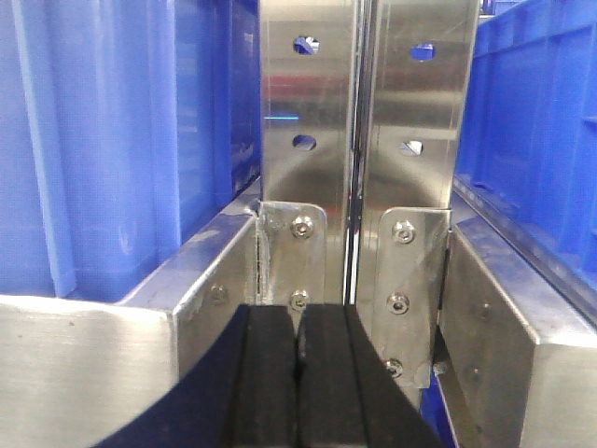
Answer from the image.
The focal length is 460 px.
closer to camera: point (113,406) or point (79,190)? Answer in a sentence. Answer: The closer one is point (113,406).
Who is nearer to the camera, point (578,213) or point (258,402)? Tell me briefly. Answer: Going with point (258,402).
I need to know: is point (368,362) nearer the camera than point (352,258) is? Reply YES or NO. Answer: YES
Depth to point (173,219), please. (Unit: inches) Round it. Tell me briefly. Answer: Somewhere near 9 in.
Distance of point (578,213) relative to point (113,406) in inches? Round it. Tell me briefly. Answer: approx 10 in
